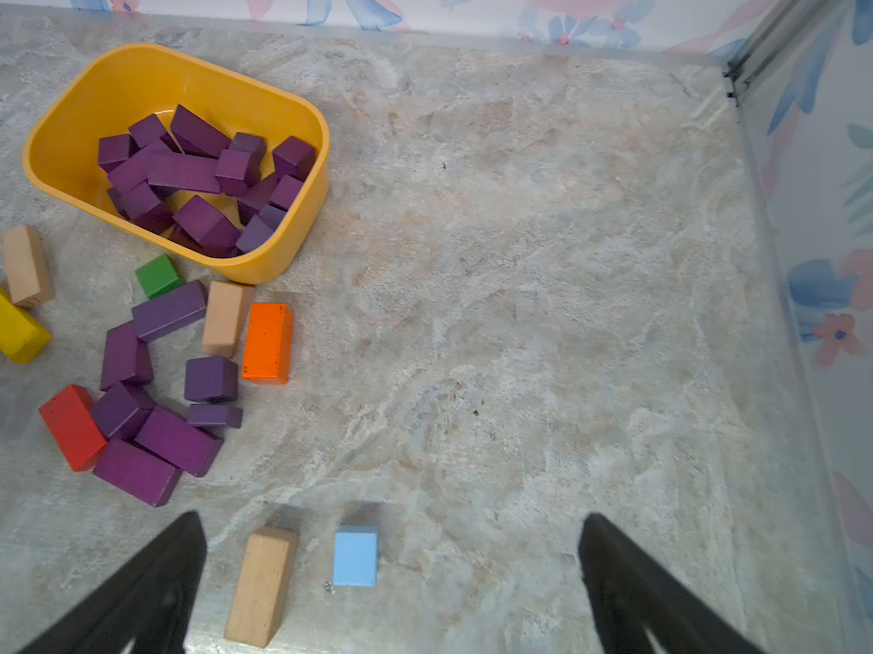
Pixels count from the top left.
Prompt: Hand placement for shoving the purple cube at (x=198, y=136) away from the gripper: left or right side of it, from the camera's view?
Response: Right.

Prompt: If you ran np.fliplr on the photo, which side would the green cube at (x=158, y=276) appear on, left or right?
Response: Right.

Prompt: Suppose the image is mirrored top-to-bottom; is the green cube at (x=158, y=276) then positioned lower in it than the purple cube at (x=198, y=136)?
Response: No.

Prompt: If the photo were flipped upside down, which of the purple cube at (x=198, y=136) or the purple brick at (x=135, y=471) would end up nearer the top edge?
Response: The purple brick.

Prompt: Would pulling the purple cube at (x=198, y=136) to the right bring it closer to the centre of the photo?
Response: Yes.

